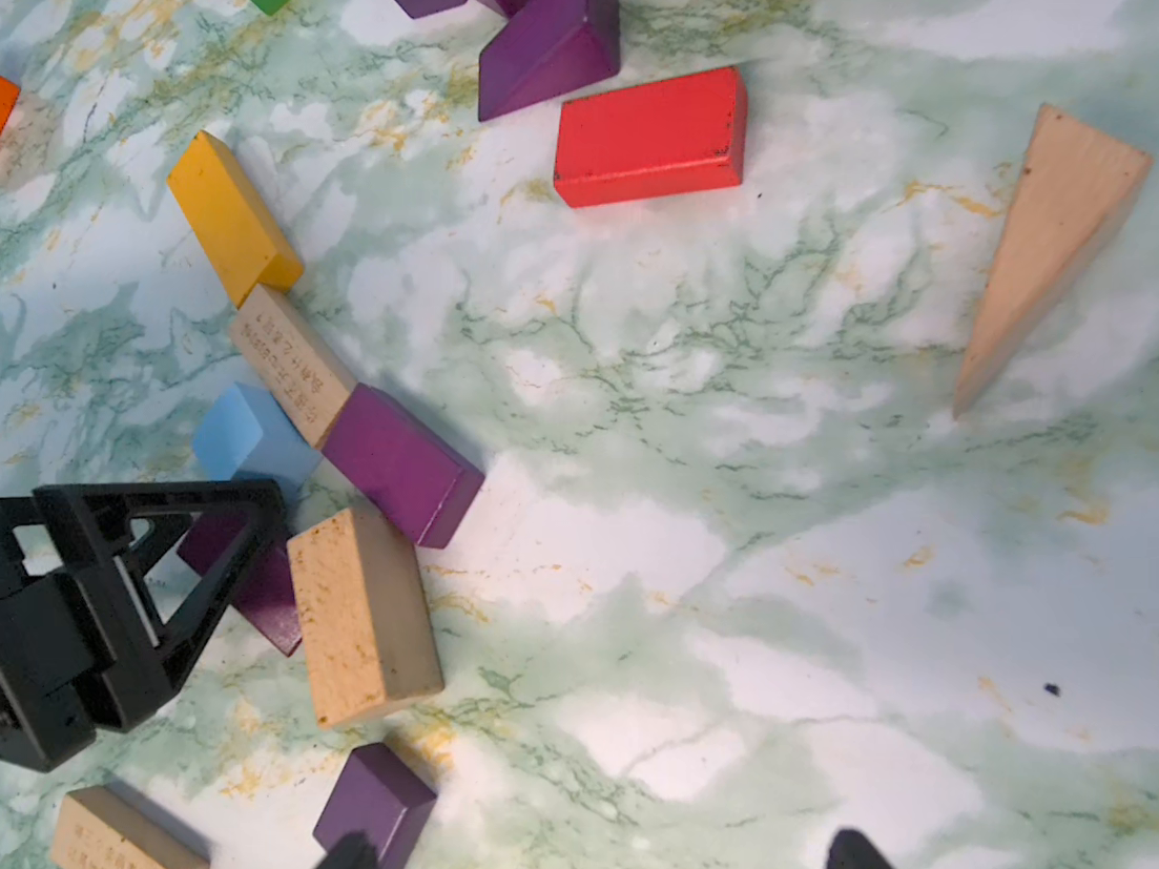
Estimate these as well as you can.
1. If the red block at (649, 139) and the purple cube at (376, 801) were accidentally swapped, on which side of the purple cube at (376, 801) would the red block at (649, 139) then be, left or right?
left
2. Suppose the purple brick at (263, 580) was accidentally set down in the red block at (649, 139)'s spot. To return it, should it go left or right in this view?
left
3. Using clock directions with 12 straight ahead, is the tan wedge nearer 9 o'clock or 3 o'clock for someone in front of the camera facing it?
9 o'clock
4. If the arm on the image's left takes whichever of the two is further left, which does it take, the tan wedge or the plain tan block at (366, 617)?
the plain tan block
